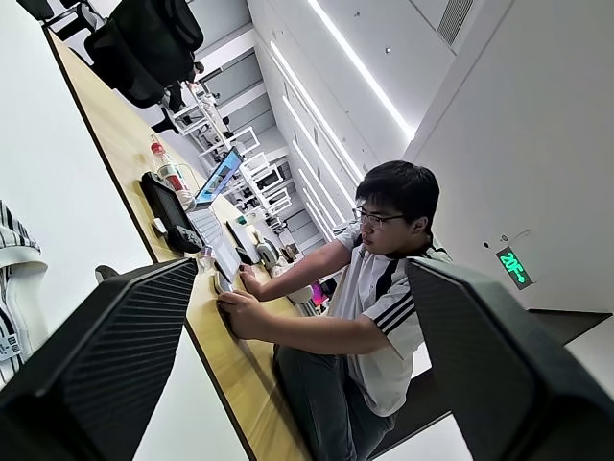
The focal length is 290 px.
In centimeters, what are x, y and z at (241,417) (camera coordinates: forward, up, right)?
(50.4, -29.1, -10.9)

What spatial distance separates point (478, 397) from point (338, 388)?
78.8 centimetres

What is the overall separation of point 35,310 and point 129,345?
0.848 feet

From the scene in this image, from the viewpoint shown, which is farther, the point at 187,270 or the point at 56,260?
the point at 56,260

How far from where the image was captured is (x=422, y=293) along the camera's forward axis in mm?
91

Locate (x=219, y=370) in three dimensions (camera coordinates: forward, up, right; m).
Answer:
(0.521, -0.218, -0.153)

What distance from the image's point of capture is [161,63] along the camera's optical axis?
1.632 meters

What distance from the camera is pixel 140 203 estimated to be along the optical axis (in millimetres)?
594

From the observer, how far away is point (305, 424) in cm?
73.1

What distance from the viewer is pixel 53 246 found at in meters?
0.323

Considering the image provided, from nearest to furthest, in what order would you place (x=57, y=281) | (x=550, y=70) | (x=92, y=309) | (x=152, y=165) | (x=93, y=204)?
(x=92, y=309) → (x=57, y=281) → (x=93, y=204) → (x=152, y=165) → (x=550, y=70)

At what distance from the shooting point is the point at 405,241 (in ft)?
2.847

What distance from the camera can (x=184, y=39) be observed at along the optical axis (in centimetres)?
160.7

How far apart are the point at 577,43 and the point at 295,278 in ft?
5.994

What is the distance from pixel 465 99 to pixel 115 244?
253.5 centimetres

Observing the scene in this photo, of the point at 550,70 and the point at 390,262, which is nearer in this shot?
the point at 390,262

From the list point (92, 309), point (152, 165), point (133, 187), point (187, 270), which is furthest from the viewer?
point (152, 165)

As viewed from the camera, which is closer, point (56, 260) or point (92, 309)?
point (92, 309)

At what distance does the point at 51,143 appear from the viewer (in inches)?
16.52

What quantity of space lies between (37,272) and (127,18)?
69.65 inches

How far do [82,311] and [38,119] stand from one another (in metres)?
0.532

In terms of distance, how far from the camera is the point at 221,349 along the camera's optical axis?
57.5cm

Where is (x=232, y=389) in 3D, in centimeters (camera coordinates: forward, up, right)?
(52.8, -25.5, -13.0)
